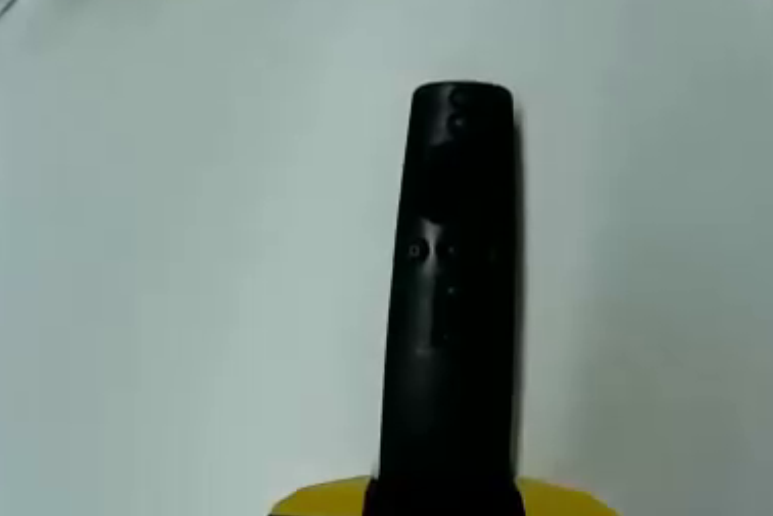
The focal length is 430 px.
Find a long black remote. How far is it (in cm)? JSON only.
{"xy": [448, 383], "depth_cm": 11.5}
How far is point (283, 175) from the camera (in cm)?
16.3
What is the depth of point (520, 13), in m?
0.185
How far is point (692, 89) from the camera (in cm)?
16.9
